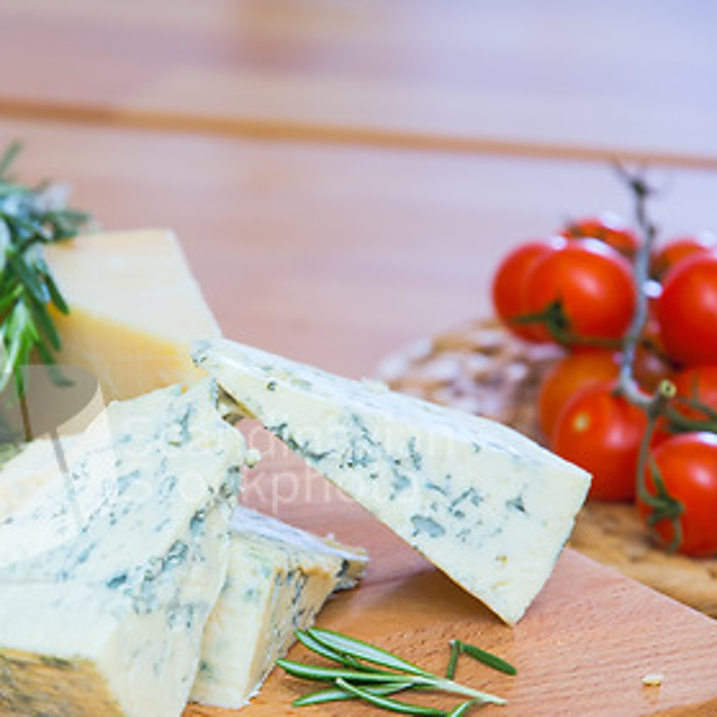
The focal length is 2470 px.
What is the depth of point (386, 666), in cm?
61.1
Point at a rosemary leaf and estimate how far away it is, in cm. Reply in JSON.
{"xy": [345, 695], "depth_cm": 59.8}
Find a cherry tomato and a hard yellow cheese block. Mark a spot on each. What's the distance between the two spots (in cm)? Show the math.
Cherry tomato: pixel (602, 440), depth ≈ 73.6 cm
Hard yellow cheese block: pixel (129, 309), depth ≈ 69.0 cm
Gap across the image ≈ 14.6 cm
Depth gap = 73.6 − 69.0 = 4.6 cm
Total distance = √(gap across the image² + depth gap²) = √(14.6² + 4.6²) = 15.3 cm
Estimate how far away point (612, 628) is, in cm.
63.3
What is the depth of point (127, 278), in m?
0.714
